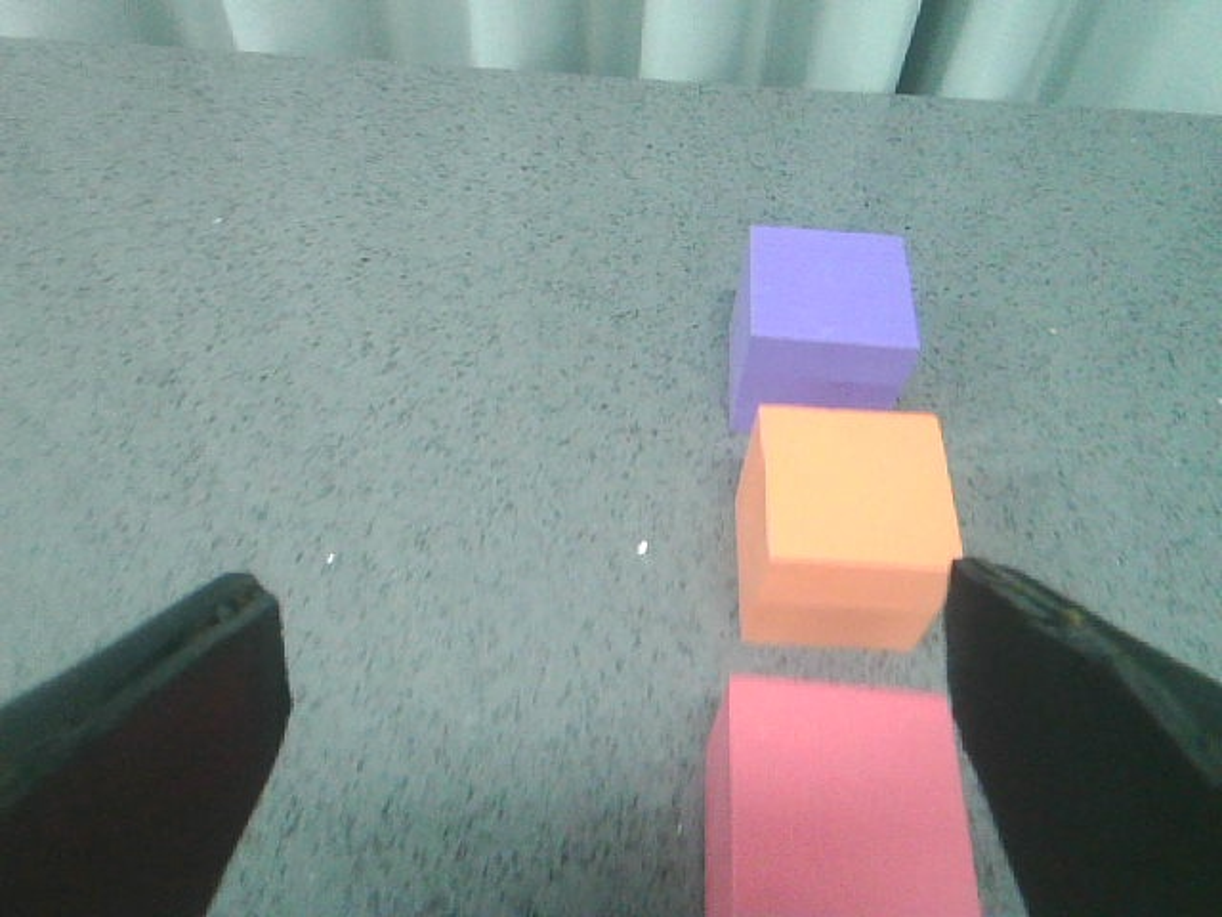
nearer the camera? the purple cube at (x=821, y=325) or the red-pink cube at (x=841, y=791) red-pink cube
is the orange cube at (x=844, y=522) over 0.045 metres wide Yes
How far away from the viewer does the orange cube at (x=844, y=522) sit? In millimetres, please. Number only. 283
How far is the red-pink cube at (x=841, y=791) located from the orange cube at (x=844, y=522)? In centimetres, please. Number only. 7.9
